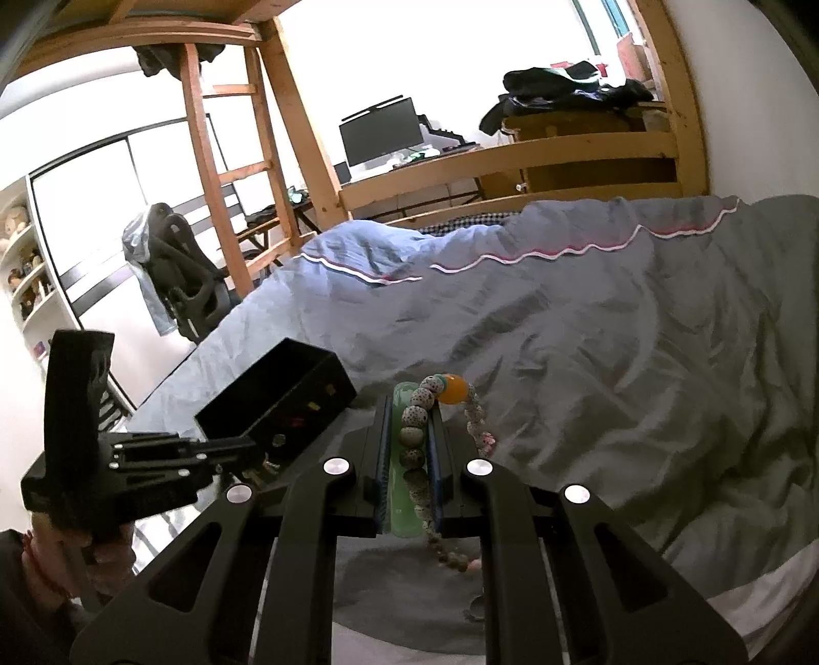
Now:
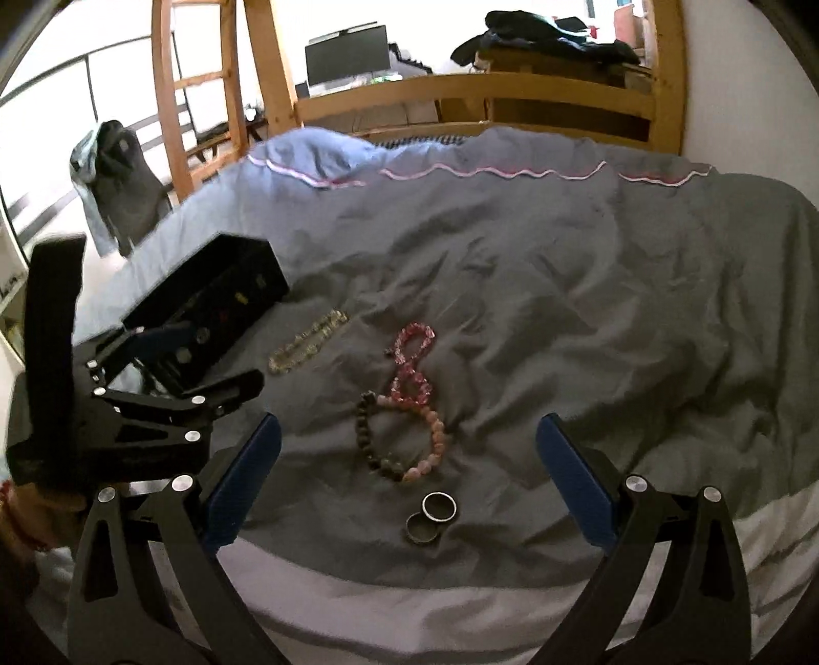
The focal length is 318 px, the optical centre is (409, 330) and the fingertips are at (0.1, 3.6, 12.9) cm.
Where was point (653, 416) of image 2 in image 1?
[692, 491]
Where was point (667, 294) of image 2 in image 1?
[706, 368]
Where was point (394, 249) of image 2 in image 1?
[453, 357]
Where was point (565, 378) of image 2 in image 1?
[610, 472]
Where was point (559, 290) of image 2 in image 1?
[606, 387]
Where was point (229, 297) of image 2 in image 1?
[302, 406]
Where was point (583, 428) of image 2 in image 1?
[625, 515]
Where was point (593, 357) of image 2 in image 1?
[635, 449]
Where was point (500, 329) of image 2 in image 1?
[553, 432]
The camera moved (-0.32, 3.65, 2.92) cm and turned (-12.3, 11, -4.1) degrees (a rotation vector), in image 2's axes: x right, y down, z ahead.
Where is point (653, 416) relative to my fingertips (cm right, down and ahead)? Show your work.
In image 1: (692, 491)
Lens distortion: too large to triangulate
Depth by eye ≈ 16.3 cm
Right of the camera ≈ 16.7 cm
Down from the camera ≈ 5.9 cm
Offset = (right, down, depth) − fingertips = (16.7, 5.9, 16.3) − (0.1, 3.6, 12.9) = (16.6, 2.3, 3.4) cm
Would closing now pinch that exact spot? no
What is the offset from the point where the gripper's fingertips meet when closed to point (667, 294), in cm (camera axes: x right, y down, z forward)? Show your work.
In image 1: (706, 368)
Lens distortion: too large to triangulate
Depth by eye ≈ 19.9 cm
Right of the camera ≈ 21.7 cm
Down from the camera ≈ -3.0 cm
Offset = (right, down, depth) − fingertips = (21.7, -3.0, 19.9) − (0.1, 3.6, 12.9) = (21.6, -6.6, 7.0) cm
Would closing now pinch that exact spot? no
